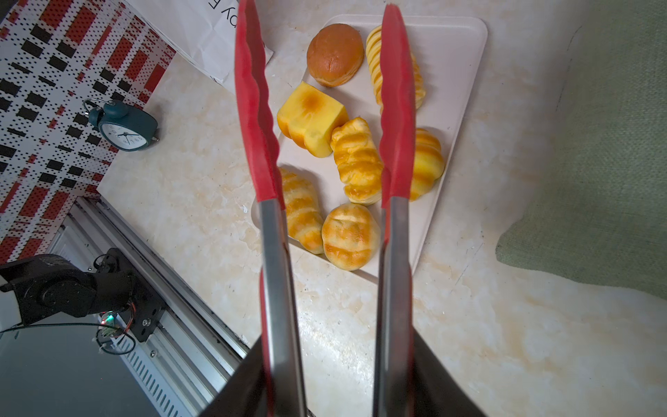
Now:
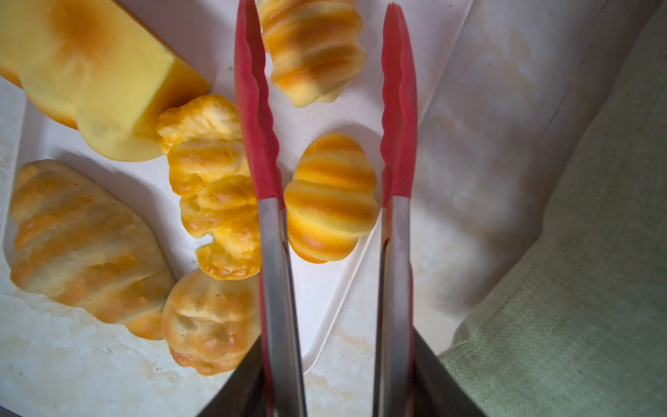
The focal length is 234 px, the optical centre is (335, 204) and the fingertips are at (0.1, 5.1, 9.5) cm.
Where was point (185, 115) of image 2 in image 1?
[345, 126]
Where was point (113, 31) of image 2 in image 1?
[323, 101]
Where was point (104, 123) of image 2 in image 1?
[315, 132]
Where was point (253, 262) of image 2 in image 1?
[373, 186]
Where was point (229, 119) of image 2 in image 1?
[363, 124]
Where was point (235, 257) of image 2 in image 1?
[364, 185]
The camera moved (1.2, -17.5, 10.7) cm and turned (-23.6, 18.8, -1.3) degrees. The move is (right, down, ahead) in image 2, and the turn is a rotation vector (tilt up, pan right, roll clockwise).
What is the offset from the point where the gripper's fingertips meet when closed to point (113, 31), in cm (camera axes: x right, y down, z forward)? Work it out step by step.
In image 1: (323, 101)
Lens distortion: small
Without the rotation = (323, 101) rotated by (23.6, -18.8, 1.3) degrees = (225, -72)
Shift in x = 225 - 113 = 112 px
Pixels from centre = 225 - 335 = -110 px
Depth = (focal length * move right - pixels from centre * move ahead) / shift = (234 * 1.2 - (-110) * 10.7) / 112 = (280.8 - (-1177)) / 112 = 1457.8 / 112 = 13.0 cm
Right of the camera ≈ -12.4 cm
Down from the camera ≈ -9.0 cm
Offset = (right, down, depth) - fingertips = (-12.4, -9.0, 13.0) - (0.1, 5.1, 9.5) = (-12.5, -14.1, 3.5) cm
If I closed now, would that point be between the fingertips? no
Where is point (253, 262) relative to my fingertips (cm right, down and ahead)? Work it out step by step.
In image 1: (373, 186)
Lens distortion: small
Without the rotation = (373, 186) rotated by (23.6, -18.8, 1.3) degrees = (296, 79)
Shift in y = 79 - 262 = -183 px
Pixels from centre = 79 - 204 = -125 px
Depth = (focal length * move down - pixels from centre * move ahead) / shift = (234 * (-17.5) - (-125) * 10.7) / (-183) = (-4095 - (-1337.5)) / (-183) = -2757.5 / (-183) = 15.1 cm
Right of the camera ≈ -5.3 cm
Down from the camera ≈ 3.4 cm
Offset = (right, down, depth) - fingertips = (-5.3, 3.4, 15.1) - (0.1, 5.1, 9.5) = (-5.4, -1.7, 5.6) cm
If I closed now, would that point be between the fingertips? no
